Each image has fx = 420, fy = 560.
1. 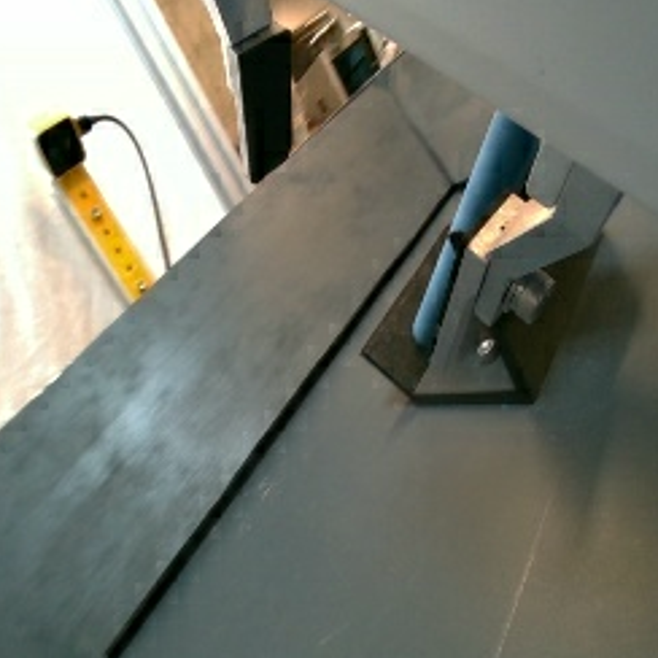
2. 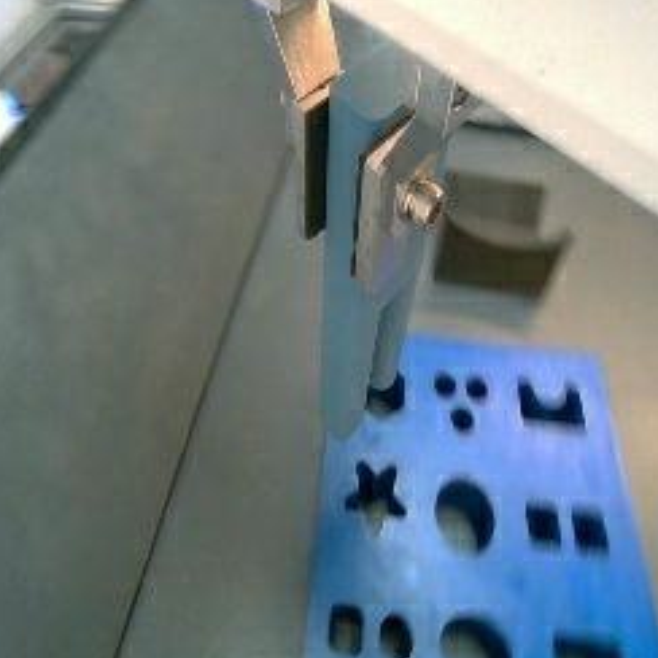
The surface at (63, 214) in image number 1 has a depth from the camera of 0.506 m.
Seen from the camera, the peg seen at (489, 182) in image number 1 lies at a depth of 0.193 m.
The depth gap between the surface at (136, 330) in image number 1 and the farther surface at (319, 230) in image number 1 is 0.068 m.
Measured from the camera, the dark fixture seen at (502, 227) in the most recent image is 0.499 m away.
